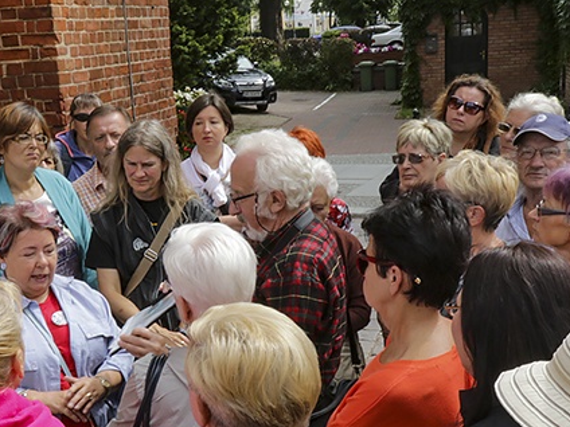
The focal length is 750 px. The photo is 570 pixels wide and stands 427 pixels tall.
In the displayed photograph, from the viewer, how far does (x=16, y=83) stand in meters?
5.35

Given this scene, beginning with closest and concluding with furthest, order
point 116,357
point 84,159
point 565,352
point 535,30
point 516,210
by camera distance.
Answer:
1. point 565,352
2. point 116,357
3. point 516,210
4. point 84,159
5. point 535,30

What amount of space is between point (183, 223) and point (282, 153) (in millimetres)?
789

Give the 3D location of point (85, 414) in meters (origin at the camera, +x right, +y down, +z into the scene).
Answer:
(-0.78, 0.79, 2.84)

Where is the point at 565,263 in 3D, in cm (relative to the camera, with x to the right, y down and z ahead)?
(72, 14, 203)

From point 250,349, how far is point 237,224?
2512mm

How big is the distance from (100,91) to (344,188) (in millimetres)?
6231

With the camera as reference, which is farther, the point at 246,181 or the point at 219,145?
the point at 219,145

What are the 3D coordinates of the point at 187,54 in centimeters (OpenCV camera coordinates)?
(-192, -307, 1485)

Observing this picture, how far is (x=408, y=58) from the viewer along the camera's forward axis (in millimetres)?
21039

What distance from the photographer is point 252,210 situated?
11.5 feet

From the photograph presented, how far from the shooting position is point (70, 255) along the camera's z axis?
383 cm

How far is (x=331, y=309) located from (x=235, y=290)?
720 mm

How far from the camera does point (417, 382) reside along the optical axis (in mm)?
2141

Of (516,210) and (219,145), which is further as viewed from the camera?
(219,145)

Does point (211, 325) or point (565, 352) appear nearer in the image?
point (565, 352)

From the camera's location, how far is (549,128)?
4.07 metres

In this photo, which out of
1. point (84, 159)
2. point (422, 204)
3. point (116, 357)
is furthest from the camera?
point (84, 159)

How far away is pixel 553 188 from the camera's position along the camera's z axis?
125 inches

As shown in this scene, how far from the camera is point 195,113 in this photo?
535cm

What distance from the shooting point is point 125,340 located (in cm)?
267

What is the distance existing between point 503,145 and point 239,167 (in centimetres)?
194

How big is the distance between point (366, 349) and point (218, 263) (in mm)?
3521
